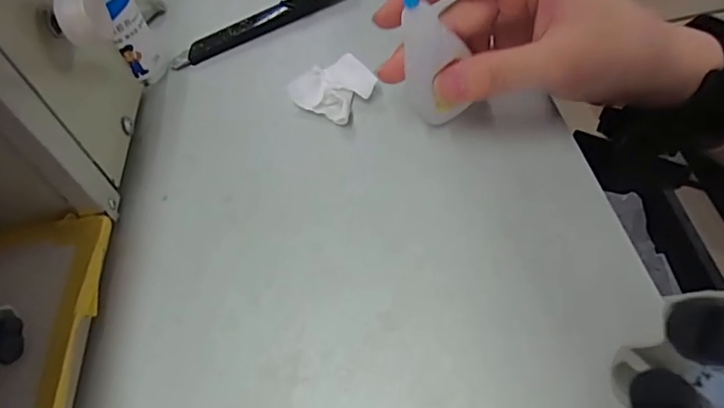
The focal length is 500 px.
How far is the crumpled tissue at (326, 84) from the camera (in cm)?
28.0
